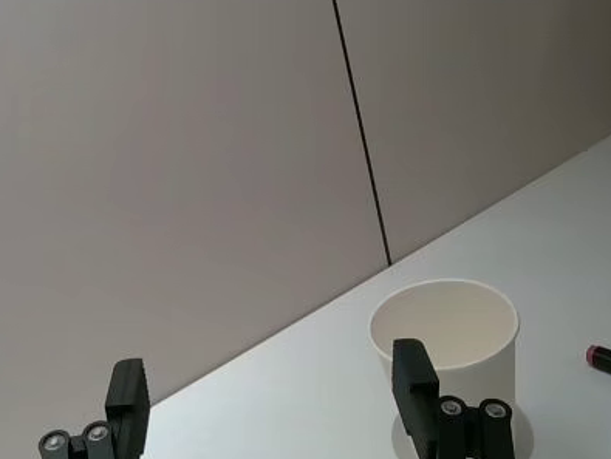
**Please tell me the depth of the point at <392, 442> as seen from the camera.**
45.4cm

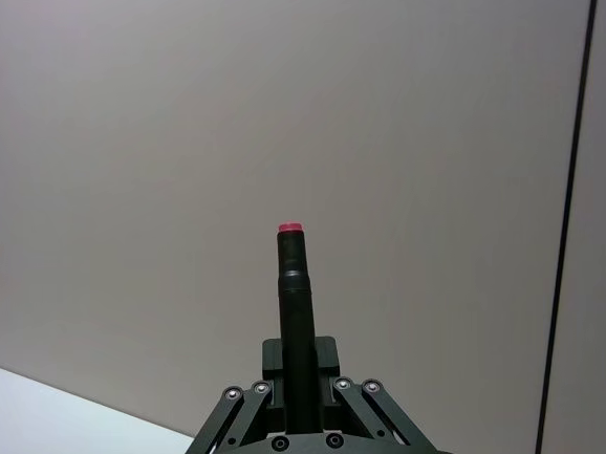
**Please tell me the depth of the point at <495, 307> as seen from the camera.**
35.2cm

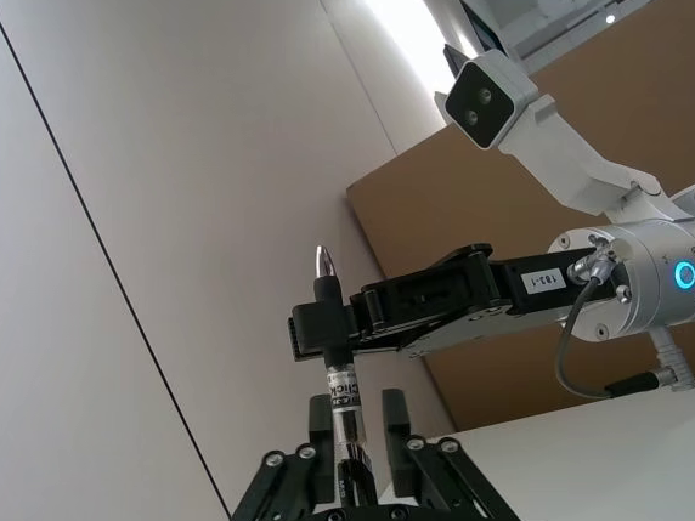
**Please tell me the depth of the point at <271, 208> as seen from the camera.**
80.1cm

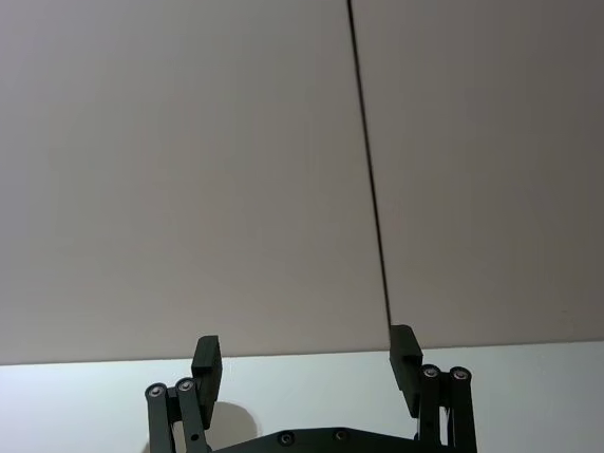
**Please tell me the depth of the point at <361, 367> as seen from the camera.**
48.1cm

